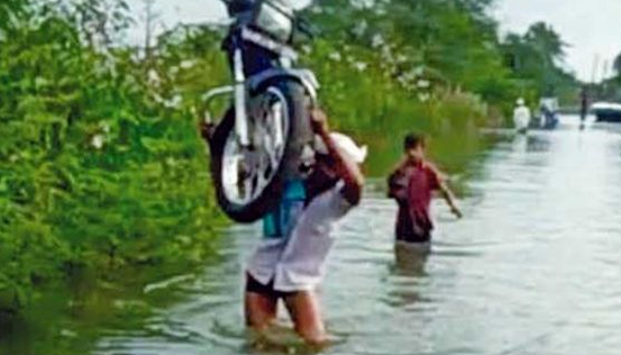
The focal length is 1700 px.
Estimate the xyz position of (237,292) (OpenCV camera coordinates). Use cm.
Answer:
(-45, 70, 1039)

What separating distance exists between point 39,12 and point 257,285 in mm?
3052

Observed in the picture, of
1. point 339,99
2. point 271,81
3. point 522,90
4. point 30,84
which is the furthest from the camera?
point 522,90

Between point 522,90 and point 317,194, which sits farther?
point 522,90

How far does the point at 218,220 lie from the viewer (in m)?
13.5

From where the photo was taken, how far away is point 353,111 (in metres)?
24.2

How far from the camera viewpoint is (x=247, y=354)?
8.41m

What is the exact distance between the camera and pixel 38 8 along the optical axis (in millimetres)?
10621

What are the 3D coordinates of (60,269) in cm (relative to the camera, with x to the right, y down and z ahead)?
(-147, 54, 1000)

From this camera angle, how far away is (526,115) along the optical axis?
48.6 meters

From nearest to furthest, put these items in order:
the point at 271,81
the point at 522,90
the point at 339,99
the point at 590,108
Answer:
the point at 271,81, the point at 339,99, the point at 522,90, the point at 590,108

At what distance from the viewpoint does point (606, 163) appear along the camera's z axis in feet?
94.2

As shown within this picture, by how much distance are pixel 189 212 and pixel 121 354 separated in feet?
11.6

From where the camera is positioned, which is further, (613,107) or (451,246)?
(613,107)

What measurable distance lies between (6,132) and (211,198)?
3.96 meters

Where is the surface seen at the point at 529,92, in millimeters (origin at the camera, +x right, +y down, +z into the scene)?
(8562, -3316, 66157)

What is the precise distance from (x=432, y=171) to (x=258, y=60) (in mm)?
5564

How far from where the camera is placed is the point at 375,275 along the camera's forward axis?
1152 centimetres

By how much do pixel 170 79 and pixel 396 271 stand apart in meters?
2.65

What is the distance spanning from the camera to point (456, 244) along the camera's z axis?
1357 cm

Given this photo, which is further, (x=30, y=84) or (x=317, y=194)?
(x=30, y=84)

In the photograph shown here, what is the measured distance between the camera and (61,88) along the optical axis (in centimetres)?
1023

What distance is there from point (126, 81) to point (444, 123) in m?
28.6
